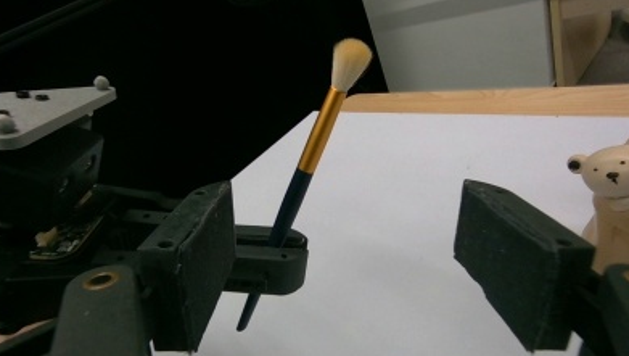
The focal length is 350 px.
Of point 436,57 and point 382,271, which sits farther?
point 436,57

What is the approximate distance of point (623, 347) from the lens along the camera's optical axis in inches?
2.11

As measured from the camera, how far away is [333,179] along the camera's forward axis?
445mm

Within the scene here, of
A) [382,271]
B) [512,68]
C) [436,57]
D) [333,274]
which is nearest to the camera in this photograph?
[382,271]

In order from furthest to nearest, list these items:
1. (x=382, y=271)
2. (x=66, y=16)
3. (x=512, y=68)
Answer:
(x=512, y=68)
(x=66, y=16)
(x=382, y=271)

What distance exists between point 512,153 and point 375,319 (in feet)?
0.699

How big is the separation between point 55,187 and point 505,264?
15.4 centimetres

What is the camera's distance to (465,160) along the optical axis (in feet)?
1.198

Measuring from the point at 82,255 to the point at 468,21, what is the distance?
1.595 metres

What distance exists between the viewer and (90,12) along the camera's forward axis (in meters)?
1.117

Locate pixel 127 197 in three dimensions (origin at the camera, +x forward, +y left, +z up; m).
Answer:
(0.179, 0.096, -0.010)

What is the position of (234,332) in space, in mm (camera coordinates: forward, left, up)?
(312, 72, -139)

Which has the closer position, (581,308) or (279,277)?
(581,308)

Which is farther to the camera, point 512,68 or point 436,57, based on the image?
point 436,57

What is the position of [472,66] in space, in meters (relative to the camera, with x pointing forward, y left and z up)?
(1.514, -0.685, 0.481)

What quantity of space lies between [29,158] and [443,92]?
536 mm

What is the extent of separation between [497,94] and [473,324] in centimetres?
35.8

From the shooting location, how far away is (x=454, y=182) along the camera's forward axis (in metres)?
0.346

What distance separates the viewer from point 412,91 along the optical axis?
1.814m

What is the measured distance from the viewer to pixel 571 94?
40.8cm

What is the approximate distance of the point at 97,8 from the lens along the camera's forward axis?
1.117m

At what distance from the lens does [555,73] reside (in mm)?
1313

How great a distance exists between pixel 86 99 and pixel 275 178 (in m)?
0.370
